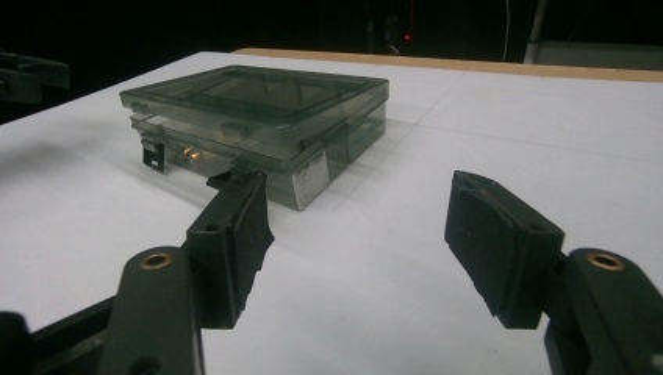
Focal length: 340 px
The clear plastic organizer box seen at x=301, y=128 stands 6 centimetres high.
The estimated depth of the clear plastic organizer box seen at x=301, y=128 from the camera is 21 centimetres.
